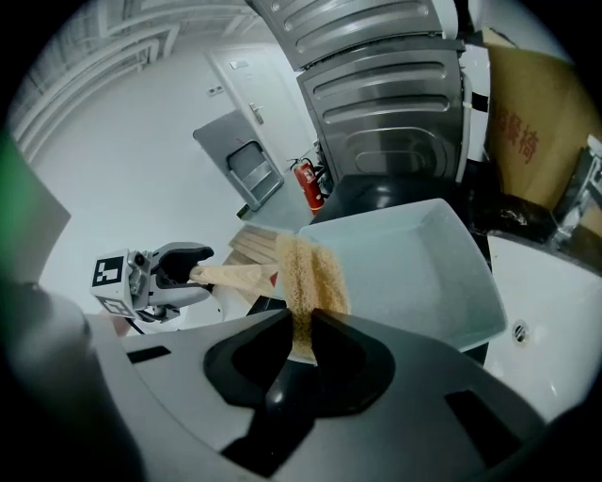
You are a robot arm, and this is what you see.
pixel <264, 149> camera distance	158.9 centimeters.
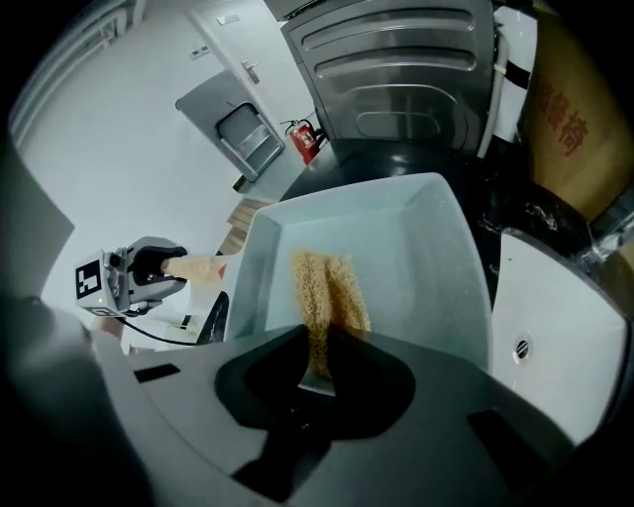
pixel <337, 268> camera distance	10.8 centimeters.
